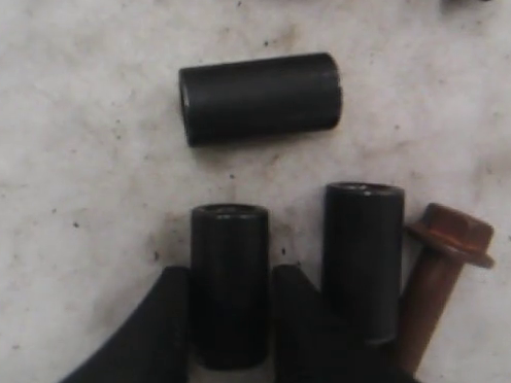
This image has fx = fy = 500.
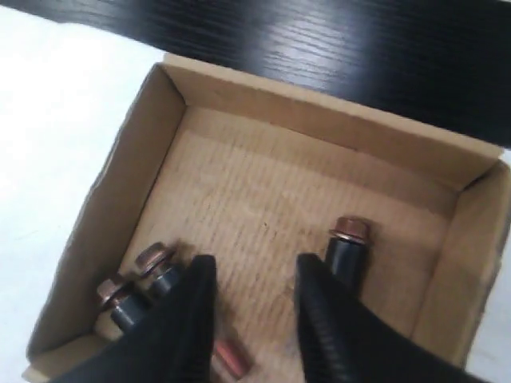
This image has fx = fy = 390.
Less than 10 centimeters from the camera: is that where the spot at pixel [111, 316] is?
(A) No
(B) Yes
A
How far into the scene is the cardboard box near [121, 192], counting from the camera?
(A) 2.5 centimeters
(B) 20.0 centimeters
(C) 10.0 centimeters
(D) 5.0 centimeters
B
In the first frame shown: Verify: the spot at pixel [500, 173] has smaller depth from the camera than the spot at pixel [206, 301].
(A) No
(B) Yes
A
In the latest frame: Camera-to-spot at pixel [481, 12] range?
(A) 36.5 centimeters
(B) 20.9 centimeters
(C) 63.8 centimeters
B
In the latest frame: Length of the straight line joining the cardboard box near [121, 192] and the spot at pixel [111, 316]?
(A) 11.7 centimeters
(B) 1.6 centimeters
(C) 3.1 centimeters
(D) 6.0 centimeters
D
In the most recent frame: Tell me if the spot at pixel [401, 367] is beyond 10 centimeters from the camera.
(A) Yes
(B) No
B
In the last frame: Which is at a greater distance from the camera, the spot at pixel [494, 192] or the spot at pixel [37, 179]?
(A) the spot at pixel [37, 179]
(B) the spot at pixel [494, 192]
A
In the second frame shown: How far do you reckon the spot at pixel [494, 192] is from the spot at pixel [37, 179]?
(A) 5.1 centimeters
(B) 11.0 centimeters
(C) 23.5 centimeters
C
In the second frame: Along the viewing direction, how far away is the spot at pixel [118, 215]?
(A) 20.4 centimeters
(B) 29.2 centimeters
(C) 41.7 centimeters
A
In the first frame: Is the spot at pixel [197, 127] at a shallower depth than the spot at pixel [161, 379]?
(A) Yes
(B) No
B
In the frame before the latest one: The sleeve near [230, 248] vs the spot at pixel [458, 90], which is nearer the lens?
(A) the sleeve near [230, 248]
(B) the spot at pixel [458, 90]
A
